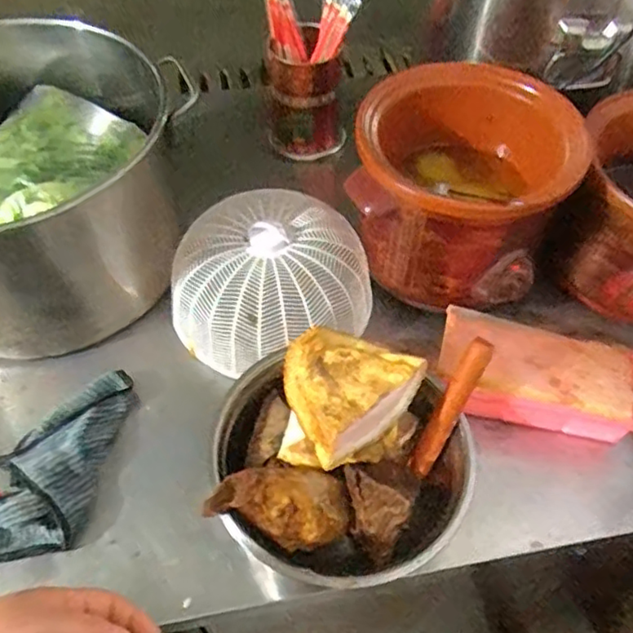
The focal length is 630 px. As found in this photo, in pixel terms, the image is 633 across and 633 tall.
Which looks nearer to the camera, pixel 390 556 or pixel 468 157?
pixel 390 556

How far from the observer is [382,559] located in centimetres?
56.9

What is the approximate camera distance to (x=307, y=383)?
1.899 ft

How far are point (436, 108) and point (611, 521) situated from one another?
1.569ft

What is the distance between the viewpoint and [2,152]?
66.2cm

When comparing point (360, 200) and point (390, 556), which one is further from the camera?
point (360, 200)

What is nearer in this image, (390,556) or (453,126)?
(390,556)

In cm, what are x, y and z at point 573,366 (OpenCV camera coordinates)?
(26.4, 5.2, 64.7)

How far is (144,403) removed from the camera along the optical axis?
2.277ft

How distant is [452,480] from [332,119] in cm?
54.6

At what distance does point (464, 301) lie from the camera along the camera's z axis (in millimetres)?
703

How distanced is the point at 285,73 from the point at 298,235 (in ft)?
0.845

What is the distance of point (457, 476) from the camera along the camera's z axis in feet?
1.948

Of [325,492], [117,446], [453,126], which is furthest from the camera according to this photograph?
[453,126]

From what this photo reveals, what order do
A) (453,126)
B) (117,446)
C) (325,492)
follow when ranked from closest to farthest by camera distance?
1. (325,492)
2. (117,446)
3. (453,126)

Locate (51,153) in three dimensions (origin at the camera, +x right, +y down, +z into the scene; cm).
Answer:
(-28.3, -17.4, 67.3)

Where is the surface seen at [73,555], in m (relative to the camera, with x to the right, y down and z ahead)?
(-0.232, 0.228, 0.599)

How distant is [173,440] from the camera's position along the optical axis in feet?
2.175

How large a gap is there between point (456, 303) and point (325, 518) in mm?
283

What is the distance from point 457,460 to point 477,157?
1.220 feet

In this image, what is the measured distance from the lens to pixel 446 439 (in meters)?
0.616

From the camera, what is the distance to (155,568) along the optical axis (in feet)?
1.954

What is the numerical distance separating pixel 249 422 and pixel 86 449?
168 mm
